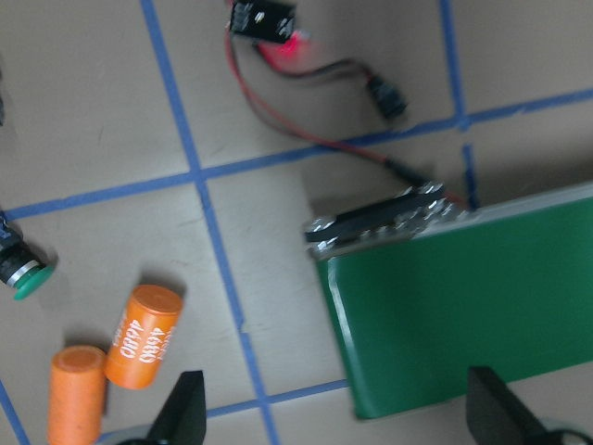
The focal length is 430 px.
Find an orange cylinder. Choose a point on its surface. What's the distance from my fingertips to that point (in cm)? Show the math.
Where the fingertips would meet: pixel (332, 378), depth ≈ 16.0 cm
Orange cylinder: pixel (153, 310), depth ≈ 36.2 cm
Forward = object depth − fingertip depth = 36.2 − 16.0 = 20.2 cm
Right of the fingertips ≈ -13.5 cm
Down from the fingertips ≈ 1.5 cm
Total distance = √(forward² + right² + down²) = √(20.2² + (-13.5)² + 1.5²) = 24.3 cm
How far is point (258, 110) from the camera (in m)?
0.369
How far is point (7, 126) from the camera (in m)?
0.359
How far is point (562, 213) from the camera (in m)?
0.333
